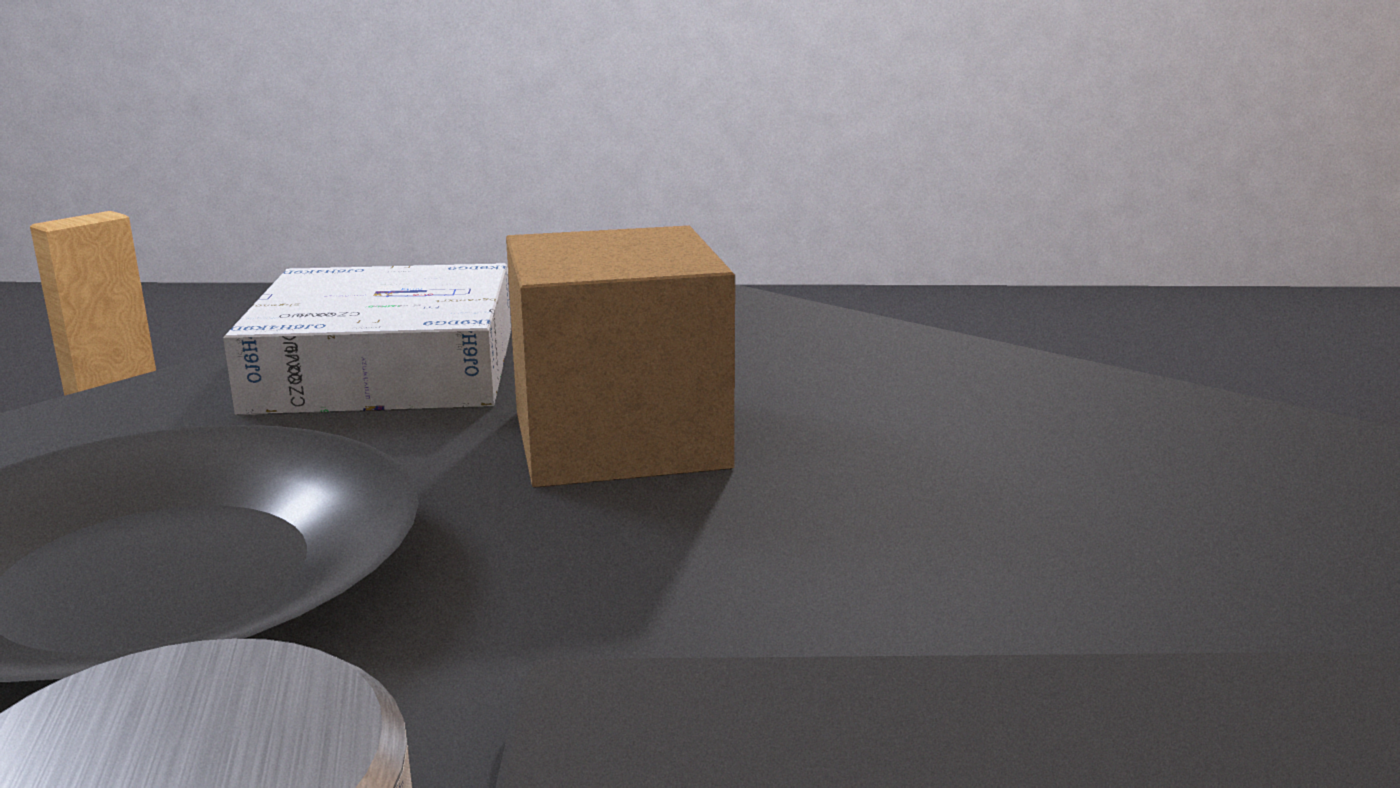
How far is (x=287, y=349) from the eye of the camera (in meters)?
0.459

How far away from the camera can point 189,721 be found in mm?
228

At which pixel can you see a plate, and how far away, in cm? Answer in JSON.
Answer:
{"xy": [185, 539], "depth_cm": 36.3}

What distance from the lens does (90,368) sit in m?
2.037

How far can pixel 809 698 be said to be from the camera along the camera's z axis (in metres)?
0.273

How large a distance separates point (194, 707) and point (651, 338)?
198mm

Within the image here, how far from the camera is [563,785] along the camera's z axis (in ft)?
0.806

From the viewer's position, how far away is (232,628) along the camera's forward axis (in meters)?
0.299

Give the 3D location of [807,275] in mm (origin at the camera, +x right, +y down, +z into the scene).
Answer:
(327, -361, 3683)

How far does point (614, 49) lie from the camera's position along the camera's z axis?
136.31 inches

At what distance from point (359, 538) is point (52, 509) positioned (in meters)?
0.105

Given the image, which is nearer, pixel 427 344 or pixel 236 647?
pixel 236 647

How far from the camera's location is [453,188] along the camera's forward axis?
362.0cm

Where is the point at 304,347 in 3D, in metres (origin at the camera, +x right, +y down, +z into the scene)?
(-0.150, -0.018, 0.459)

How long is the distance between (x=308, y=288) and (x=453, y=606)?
0.231m

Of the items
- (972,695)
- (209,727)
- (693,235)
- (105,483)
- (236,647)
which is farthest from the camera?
(693,235)

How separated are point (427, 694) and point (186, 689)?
2.71 inches

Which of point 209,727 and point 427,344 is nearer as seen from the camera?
point 209,727
